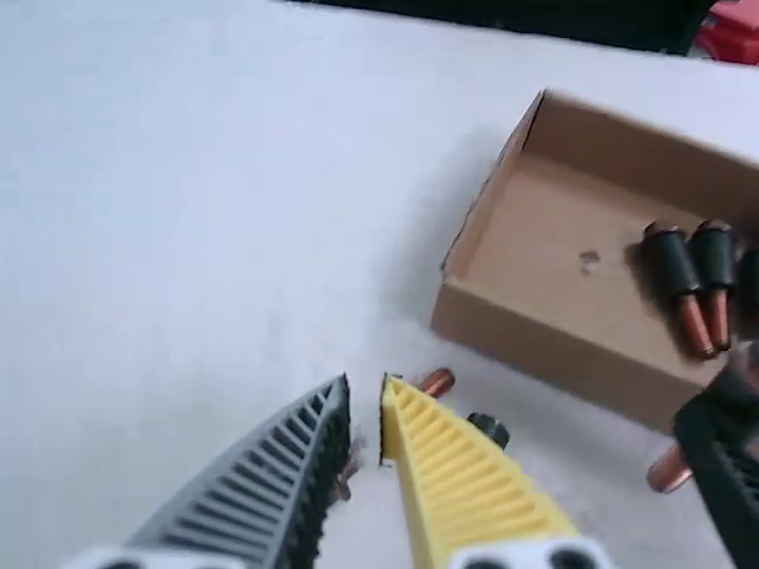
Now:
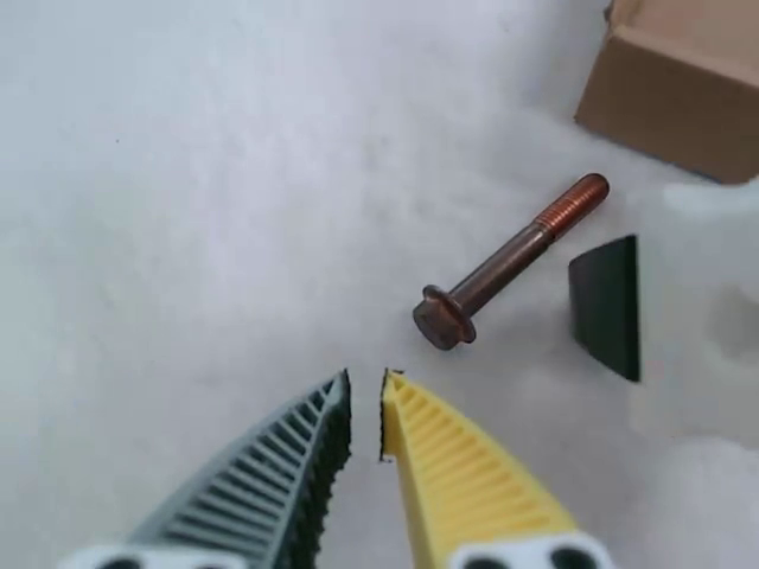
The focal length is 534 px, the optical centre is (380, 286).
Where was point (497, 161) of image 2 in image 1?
[376, 355]
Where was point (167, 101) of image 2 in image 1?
[119, 298]
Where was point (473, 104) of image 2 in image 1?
[360, 312]
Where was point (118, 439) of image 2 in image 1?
out of view
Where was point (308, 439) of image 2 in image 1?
on the gripper
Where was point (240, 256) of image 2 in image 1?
[166, 427]
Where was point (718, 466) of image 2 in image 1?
out of view
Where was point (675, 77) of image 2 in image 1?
[486, 309]
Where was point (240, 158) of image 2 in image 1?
[175, 346]
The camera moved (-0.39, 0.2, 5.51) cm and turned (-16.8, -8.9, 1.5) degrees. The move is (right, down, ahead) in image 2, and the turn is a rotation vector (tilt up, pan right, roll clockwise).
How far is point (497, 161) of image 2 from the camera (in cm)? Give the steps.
In image 1: (376, 355)
Lens distortion: small
With the camera's turn undone = (376, 355) rotated by (16.8, 8.9, -1.5) degrees = (460, 196)
Parallax in x = 460 - 497 = -37 px
Pixels from centre = 460 - 380 = 80 px
Depth = (focal length * move right - pixels from centre * move ahead) / parallax = (534 * (-0.39) - 80 * 5.51) / (-37) = (-208.26 - 440.8) / (-37) = -649.06 / (-37) = 17.5 cm
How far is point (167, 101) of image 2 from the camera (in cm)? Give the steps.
In image 1: (119, 298)
Lens distortion: small
With the camera's turn undone = (119, 298) rotated by (16.8, 8.9, -1.5) degrees = (207, 147)
Parallax in y = 147 - 101 = 46 px
Pixels from centre = 147 - 286 = -139 px
Depth = (focal length * move down - pixels from centre * move ahead) / parallax = (534 * 0.2 - (-139) * 5.51) / 46 = (106.8 - (-765.89)) / 46 = 872.69 / 46 = 19.0 cm
